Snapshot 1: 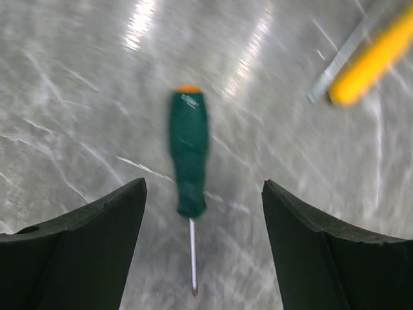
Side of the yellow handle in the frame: right.
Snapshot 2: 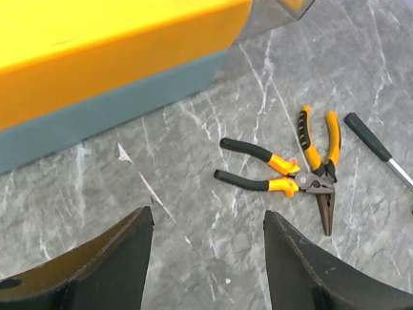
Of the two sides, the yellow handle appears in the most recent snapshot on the right.
